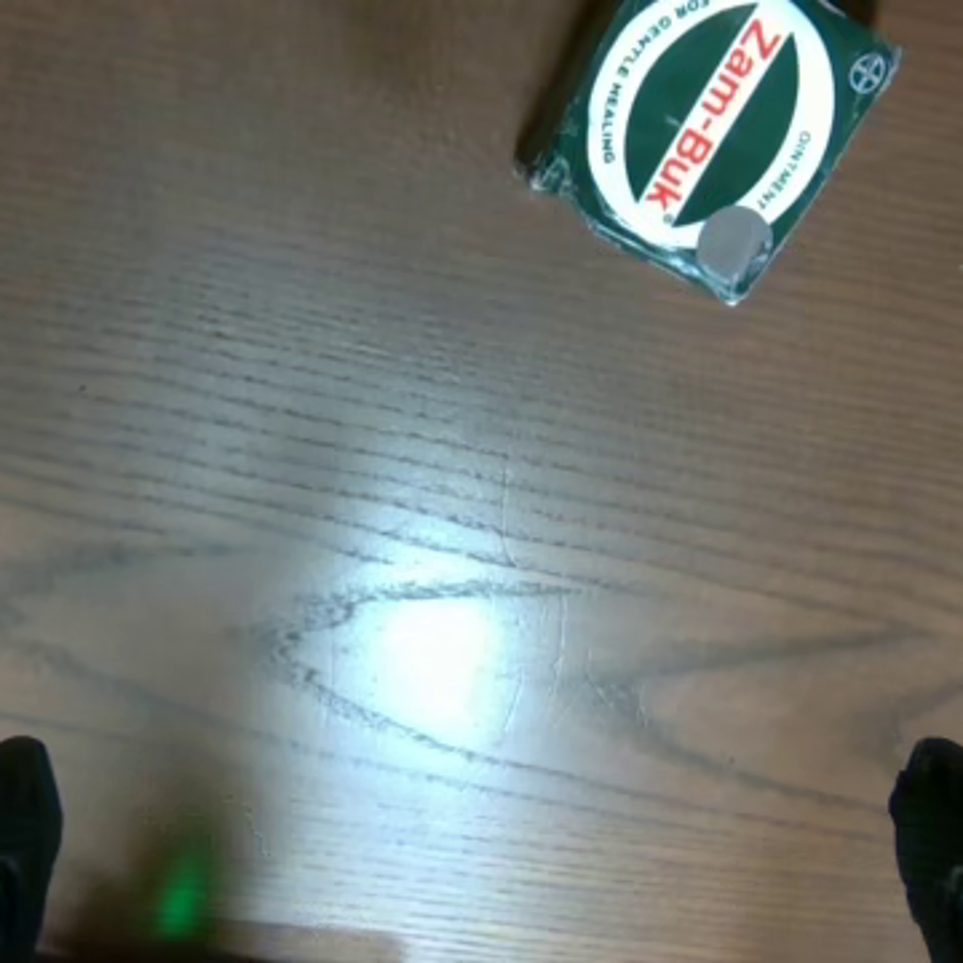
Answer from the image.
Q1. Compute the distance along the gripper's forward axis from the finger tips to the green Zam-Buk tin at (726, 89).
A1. Around 5.3in forward.

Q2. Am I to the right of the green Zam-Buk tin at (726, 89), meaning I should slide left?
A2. No

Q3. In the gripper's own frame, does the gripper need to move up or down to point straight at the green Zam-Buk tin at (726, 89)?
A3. Go up.

